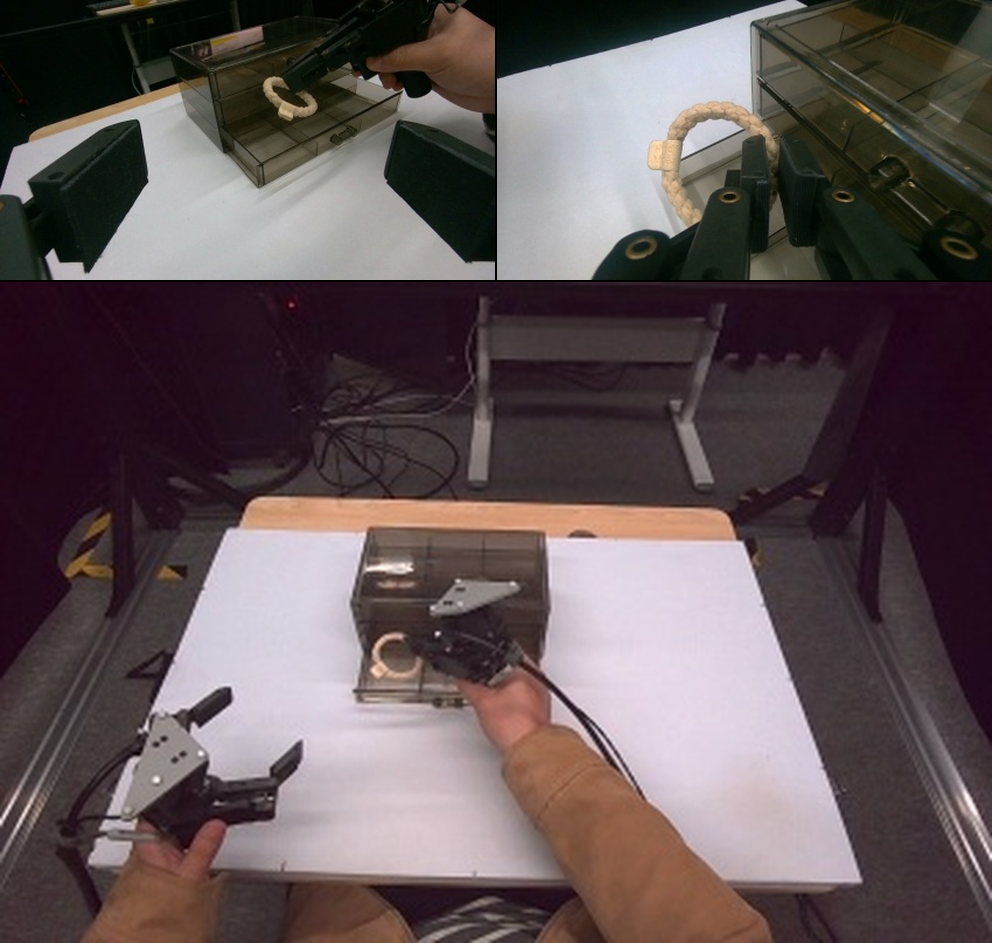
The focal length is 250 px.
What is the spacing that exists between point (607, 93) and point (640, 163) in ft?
0.39

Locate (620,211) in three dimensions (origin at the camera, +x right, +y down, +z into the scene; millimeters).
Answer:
(-90, 52, 184)

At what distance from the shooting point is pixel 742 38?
361 mm

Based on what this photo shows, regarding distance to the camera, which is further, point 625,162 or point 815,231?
point 625,162

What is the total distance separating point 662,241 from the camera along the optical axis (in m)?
0.06

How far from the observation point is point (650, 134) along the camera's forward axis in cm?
23.6

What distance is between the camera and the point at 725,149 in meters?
0.19

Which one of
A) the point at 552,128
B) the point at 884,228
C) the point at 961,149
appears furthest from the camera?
the point at 552,128

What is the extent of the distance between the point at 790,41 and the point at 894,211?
0.09 m

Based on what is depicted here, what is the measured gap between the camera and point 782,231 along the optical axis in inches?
6.51

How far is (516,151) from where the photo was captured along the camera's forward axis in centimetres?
22.5

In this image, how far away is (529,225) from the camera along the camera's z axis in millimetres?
178

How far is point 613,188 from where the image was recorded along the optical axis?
19.7 cm

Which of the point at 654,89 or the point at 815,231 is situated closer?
the point at 815,231

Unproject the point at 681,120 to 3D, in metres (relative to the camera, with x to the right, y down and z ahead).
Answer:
(-0.024, -0.007, 0.096)

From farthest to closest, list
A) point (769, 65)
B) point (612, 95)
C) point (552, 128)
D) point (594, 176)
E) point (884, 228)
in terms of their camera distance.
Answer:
point (612, 95)
point (552, 128)
point (594, 176)
point (769, 65)
point (884, 228)

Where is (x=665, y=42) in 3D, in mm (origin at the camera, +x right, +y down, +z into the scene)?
(-111, -138, 357)

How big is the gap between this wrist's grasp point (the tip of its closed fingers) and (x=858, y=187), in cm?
4.6

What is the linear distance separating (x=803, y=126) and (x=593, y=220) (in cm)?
15.9

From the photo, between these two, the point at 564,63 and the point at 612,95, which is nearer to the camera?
the point at 612,95

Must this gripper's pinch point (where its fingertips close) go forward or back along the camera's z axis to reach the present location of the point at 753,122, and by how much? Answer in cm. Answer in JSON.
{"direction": "back", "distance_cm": 2.0}

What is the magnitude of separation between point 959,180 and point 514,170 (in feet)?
0.95

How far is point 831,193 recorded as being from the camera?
6.9 cm

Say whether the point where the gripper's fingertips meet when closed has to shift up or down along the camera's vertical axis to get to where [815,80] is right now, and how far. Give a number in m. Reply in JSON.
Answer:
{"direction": "up", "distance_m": 0.034}

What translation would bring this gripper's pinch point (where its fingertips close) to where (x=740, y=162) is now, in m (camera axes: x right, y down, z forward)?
(-0.012, 0.012, 0.093)

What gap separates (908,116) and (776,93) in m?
0.08

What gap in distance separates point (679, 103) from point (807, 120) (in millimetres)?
167
